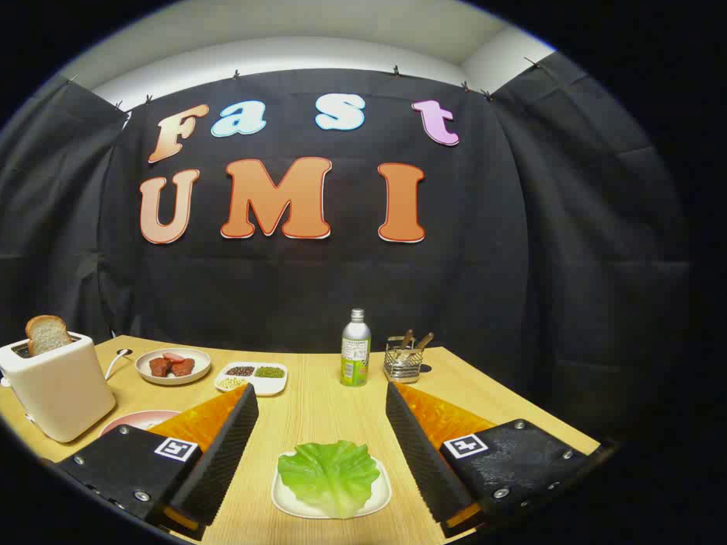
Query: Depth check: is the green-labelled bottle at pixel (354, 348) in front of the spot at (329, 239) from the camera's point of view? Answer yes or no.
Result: yes
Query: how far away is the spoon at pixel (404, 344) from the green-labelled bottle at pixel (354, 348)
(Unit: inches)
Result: About 4.2 inches, straight-line.
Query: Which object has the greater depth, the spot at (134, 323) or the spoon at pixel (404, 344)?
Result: I think the spot at (134, 323).
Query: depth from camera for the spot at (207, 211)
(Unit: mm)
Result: Approximately 763 millimetres.
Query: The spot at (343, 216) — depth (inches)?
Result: The spot at (343, 216) sits about 31.8 inches away.
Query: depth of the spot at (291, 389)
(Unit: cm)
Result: Around 50.5 centimetres.
